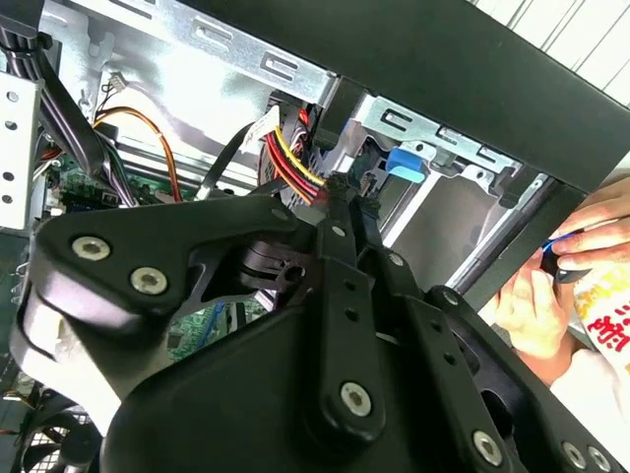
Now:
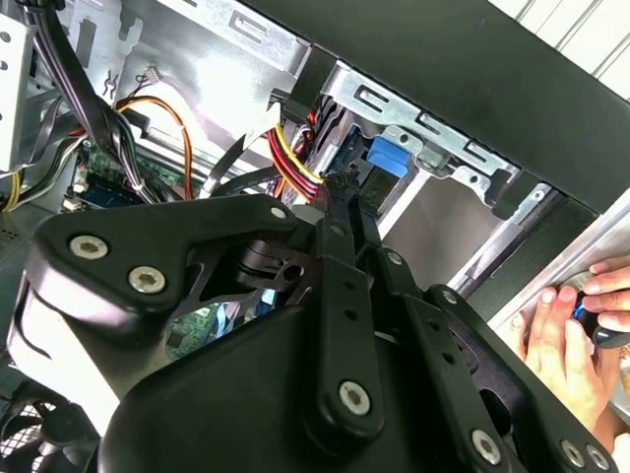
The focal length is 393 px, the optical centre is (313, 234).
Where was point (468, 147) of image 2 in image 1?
[480, 151]
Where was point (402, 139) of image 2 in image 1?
[417, 148]
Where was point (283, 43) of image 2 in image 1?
[314, 78]
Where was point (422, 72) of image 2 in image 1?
[444, 93]
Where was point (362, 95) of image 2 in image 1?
[388, 117]
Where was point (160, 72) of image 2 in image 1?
[125, 78]
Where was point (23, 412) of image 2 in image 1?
[33, 441]
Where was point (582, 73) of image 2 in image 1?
[580, 80]
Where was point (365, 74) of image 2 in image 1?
[392, 99]
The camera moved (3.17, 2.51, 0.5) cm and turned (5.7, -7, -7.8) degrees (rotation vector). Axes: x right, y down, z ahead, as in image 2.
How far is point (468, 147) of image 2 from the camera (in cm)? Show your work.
Same point in image 1: (480, 151)
Lens distortion: small
Without the rotation = (480, 151) rotated by (-5.7, 7, 7.8) degrees = (545, 215)
Parallax in x = 545 - 468 = 77 px
Pixels from centre = 545 - 313 = 232 px
Depth = (focal length * move right - pixels from centre * move ahead) / parallax = (393 * 3.17 - 232 * 0.5) / 77 = (1245.81 - 116) / 77 = 1129.81 / 77 = 14.7 cm
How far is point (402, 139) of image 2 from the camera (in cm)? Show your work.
Same point in image 1: (417, 148)
Lens distortion: small
Without the rotation = (417, 148) rotated by (-5.7, 7, 7.8) degrees = (477, 204)
Parallax in x = 477 - 402 = 75 px
Pixels from centre = 477 - 313 = 164 px
Depth = (focal length * move right - pixels from centre * move ahead) / parallax = (393 * 3.17 - 164 * 0.5) / 75 = (1245.81 - 82) / 75 = 1163.81 / 75 = 15.5 cm
